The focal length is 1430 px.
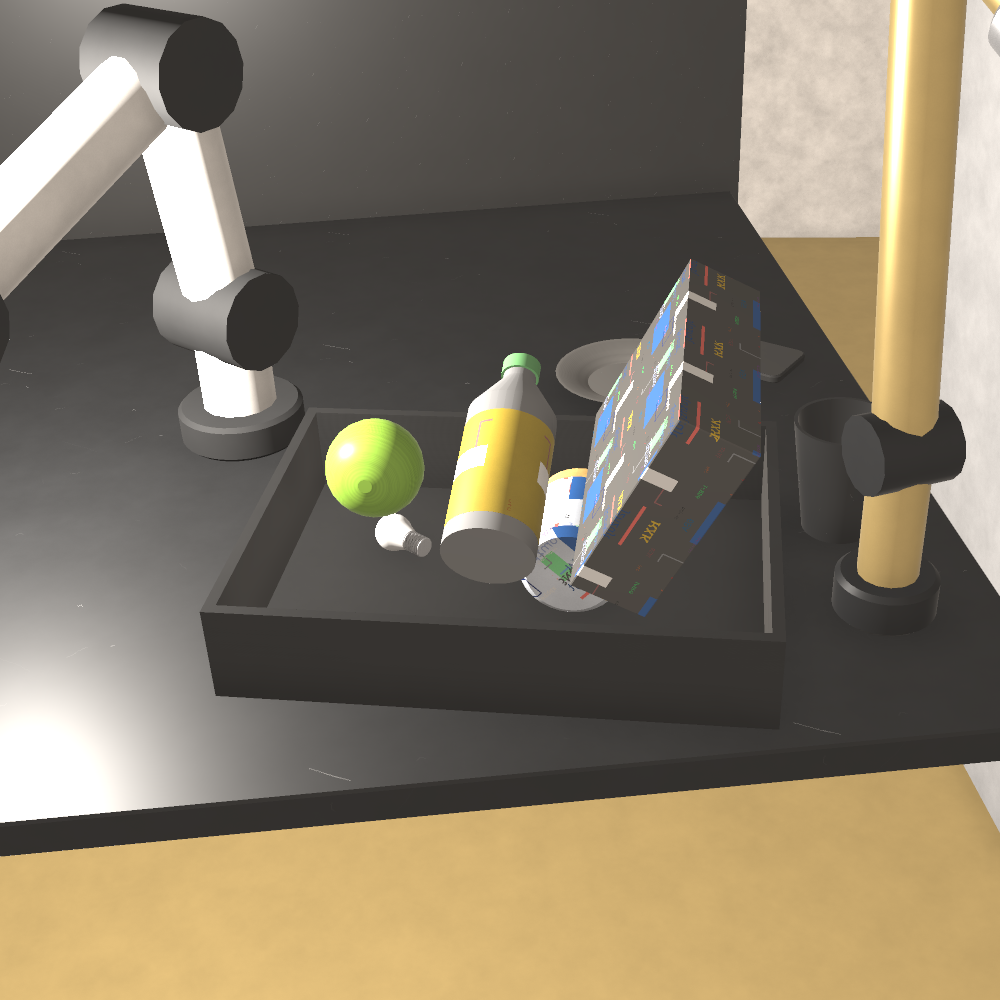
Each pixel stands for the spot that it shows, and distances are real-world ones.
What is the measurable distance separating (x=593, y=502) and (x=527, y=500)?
49mm

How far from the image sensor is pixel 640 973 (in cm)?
170.0

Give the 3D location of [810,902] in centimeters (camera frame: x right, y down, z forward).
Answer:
(38.7, 50.1, 178.2)

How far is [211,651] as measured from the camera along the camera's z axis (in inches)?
39.77

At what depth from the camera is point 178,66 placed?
1116mm

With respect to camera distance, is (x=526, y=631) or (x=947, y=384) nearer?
(x=526, y=631)

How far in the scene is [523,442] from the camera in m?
1.050

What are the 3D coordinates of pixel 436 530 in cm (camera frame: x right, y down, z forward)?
(-5.3, 2.6, 120.0)

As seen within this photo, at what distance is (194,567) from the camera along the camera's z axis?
1.174 m

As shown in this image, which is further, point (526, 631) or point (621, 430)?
point (621, 430)

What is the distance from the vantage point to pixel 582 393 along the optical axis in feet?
4.507

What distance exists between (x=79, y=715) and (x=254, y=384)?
39.6 cm

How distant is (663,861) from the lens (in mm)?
1850

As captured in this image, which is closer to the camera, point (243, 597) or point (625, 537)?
point (625, 537)

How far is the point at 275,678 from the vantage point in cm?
101.5

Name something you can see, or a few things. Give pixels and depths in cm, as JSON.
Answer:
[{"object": "bottle", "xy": [501, 478], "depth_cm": 102.6}, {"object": "bulb", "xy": [401, 536], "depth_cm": 115.5}]

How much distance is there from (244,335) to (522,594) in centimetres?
35.7

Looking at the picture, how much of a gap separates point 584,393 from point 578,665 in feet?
1.507
